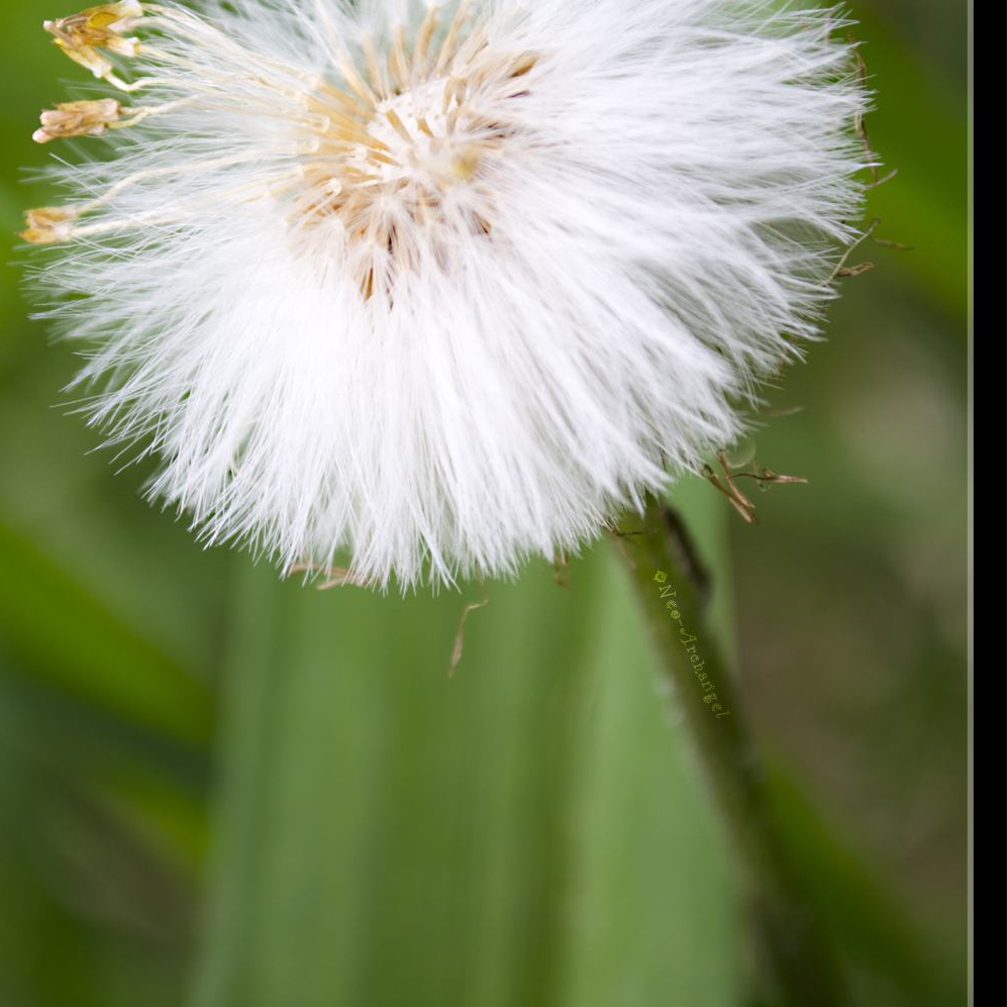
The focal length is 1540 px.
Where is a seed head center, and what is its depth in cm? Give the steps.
Location: (410, 149)
Endpoints: (339, 250), (491, 29)
Apparent size = √((491 − 339)² + (250 − 29)²) = 268 px
True size ≈ 1.3 cm
Distance from the camera = focal length × true size ÷ apparent size = 1540 × 1.3 ÷ 268 = 7.5 cm
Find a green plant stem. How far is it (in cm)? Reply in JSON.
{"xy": [765, 849], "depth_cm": 7.9}
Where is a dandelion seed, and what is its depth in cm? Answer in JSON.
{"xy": [464, 188], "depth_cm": 7.2}
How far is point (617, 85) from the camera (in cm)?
7.1
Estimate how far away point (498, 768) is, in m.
0.11
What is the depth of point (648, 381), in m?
0.07
